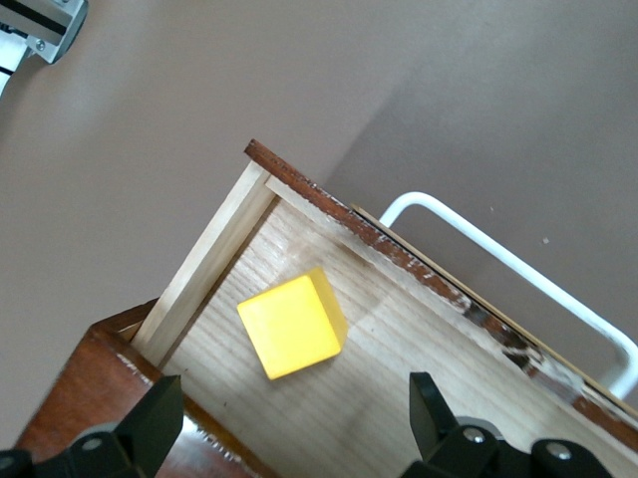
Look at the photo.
- Suppose a radar at the camera lens pinged once. Would the echo off the yellow block seen at (x=295, y=324) arrive after the echo off the white handle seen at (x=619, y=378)?
(A) no
(B) yes
- A
- Which side of the yellow block seen at (x=295, y=324), left or right, should a spoon go if it must sit between the yellow block seen at (x=295, y=324) and the white handle in the picture?
(A) left
(B) right
- B
- Pulling the white handle to centre it in the picture: is the leading edge its right or left side?
(A) right
(B) left
- B
